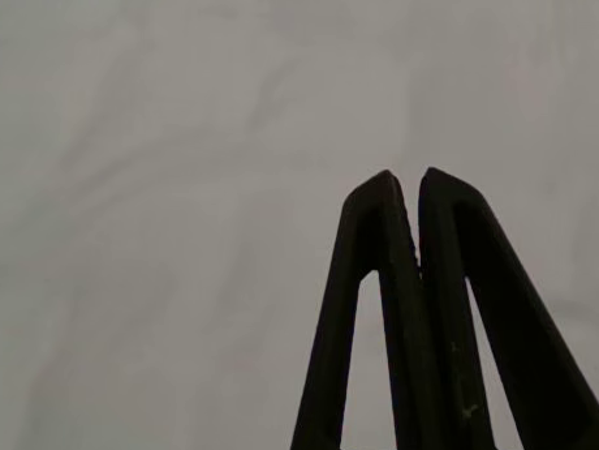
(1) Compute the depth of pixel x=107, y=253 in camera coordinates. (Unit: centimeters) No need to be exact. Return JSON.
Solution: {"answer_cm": 33}
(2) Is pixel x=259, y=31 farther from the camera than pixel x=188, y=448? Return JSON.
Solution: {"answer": true}
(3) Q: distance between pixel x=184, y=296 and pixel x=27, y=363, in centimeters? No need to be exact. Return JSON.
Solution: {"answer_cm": 6}
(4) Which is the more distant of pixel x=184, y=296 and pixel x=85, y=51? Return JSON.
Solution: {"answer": "pixel x=85, y=51"}
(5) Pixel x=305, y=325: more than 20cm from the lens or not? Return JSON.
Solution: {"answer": true}
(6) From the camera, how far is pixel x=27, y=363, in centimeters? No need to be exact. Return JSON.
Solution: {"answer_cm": 31}
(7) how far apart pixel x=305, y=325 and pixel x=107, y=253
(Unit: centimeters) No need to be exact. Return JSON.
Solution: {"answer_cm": 8}
